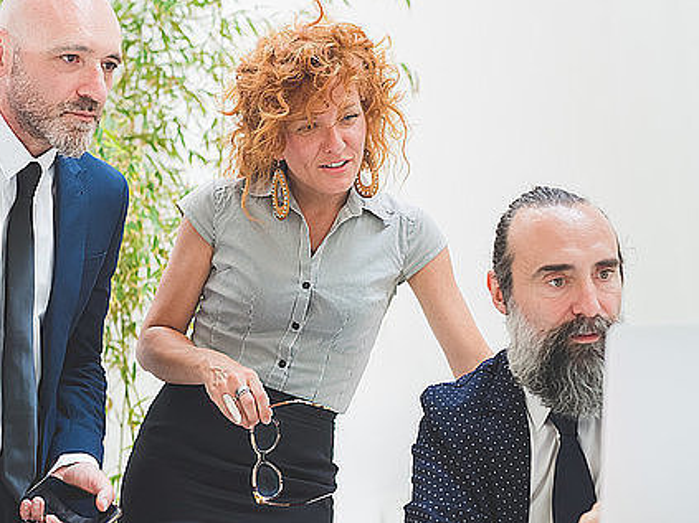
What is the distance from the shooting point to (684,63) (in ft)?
13.7

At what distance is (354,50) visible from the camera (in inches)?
95.4

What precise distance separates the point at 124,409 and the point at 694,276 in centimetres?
206

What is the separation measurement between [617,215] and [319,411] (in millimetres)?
2215

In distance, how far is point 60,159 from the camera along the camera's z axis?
2.17 meters

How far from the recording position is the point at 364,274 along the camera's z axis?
2495 millimetres

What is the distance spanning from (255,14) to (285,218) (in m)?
1.78

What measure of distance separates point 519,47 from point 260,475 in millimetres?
2500

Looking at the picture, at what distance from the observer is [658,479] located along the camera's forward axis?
1.29 metres

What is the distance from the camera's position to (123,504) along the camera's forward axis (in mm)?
2511

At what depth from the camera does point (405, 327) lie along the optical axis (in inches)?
168

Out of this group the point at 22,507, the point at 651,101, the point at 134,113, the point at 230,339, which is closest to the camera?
the point at 22,507

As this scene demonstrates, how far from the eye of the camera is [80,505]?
2.04 meters

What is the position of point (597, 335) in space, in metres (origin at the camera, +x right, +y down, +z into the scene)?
(0.44, 0.13, 2.06)

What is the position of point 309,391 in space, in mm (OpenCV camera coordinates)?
(-86, 282, 2505)

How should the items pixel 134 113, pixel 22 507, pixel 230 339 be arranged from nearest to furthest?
pixel 22 507 → pixel 230 339 → pixel 134 113

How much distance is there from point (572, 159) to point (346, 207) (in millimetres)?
2112

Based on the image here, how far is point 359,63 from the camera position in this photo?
2.41m

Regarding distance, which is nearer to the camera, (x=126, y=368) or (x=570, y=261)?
(x=570, y=261)

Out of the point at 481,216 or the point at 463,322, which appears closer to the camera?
the point at 463,322

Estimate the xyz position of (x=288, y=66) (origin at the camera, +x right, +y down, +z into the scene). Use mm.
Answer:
(-123, -394, 2338)

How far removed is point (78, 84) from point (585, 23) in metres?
2.76
